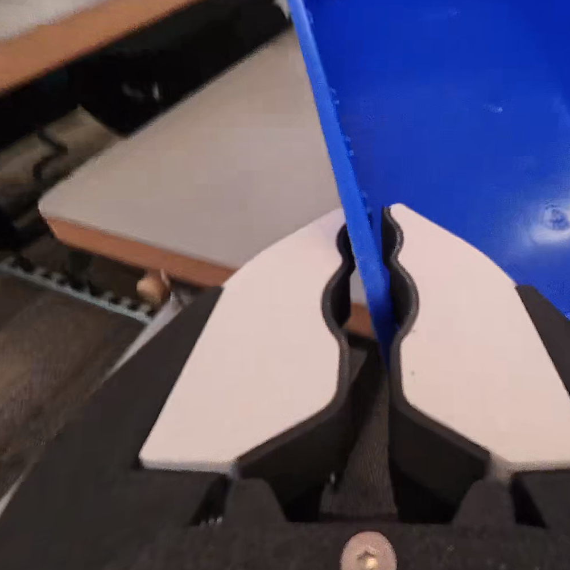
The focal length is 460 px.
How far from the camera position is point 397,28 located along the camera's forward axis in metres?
0.27

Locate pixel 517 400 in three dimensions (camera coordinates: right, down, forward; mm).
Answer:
(37, 18, 67)

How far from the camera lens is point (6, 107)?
1.805 ft

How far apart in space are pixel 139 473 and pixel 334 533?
2.9cm

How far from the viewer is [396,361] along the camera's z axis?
75mm

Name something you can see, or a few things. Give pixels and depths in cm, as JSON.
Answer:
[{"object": "empty blue bin", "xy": [509, 124], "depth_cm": 22.1}]

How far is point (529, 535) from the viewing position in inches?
1.95

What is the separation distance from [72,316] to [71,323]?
29 mm

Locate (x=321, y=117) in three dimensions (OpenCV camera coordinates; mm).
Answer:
(11, -48, 126)

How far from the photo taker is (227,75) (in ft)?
1.75

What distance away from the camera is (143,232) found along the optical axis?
35.4 centimetres

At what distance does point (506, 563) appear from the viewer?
48mm

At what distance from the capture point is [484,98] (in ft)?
0.76

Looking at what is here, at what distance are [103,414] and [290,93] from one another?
0.46m
